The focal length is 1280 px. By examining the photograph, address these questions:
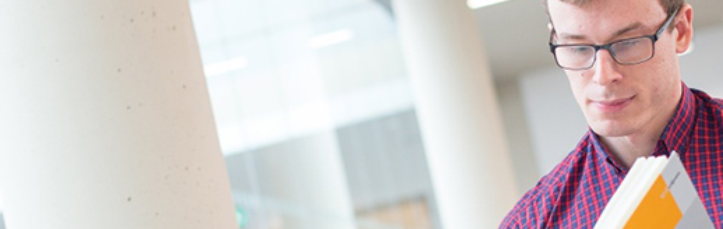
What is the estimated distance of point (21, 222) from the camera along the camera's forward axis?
7.88 ft

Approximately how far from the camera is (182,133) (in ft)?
8.15

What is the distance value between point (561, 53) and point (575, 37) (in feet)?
0.14

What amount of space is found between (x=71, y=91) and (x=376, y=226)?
5.41m

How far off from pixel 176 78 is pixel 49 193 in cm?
34

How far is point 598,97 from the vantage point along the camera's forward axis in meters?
1.66

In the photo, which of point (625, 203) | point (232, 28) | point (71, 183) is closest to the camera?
point (625, 203)

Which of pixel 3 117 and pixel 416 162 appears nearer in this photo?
pixel 3 117

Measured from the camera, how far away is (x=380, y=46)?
9.32 meters

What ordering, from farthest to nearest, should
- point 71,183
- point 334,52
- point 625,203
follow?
point 334,52, point 71,183, point 625,203

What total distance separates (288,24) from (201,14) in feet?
4.72

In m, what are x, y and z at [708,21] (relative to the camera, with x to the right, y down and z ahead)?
(3.74, -1.00, 13.85)

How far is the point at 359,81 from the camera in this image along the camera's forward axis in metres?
8.21

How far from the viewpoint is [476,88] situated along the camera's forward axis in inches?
311

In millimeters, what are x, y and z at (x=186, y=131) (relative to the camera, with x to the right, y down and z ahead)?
(-343, 34, 2494)

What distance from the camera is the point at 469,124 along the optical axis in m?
7.85

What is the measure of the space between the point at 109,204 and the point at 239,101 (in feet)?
8.63

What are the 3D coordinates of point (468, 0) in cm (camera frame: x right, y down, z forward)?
(67, -72, 807)

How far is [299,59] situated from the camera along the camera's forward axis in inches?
244

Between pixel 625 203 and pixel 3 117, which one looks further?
pixel 3 117

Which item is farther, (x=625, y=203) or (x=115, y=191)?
(x=115, y=191)

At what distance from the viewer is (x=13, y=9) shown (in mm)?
2400

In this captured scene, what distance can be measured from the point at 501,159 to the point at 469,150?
0.71 feet
